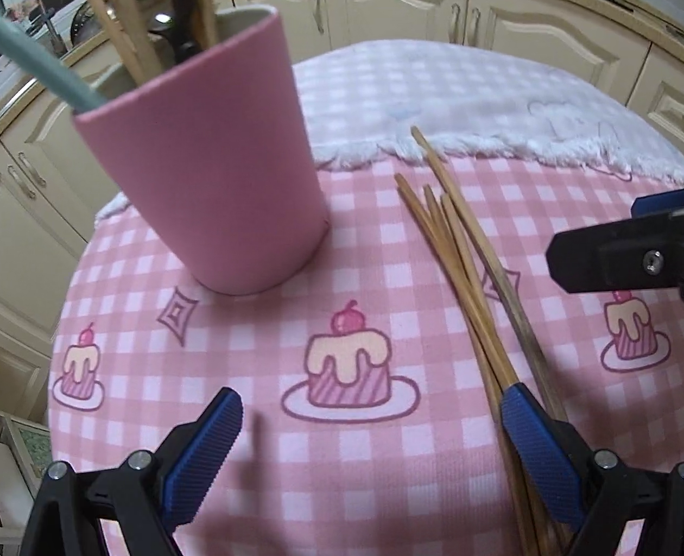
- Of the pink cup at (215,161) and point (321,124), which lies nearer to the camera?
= pink cup at (215,161)
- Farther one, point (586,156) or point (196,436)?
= point (586,156)
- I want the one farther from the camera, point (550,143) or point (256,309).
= point (550,143)
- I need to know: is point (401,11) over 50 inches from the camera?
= Nope.
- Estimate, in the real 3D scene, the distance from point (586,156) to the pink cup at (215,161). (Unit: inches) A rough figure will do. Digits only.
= 9
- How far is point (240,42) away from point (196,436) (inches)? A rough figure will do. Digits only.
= 4
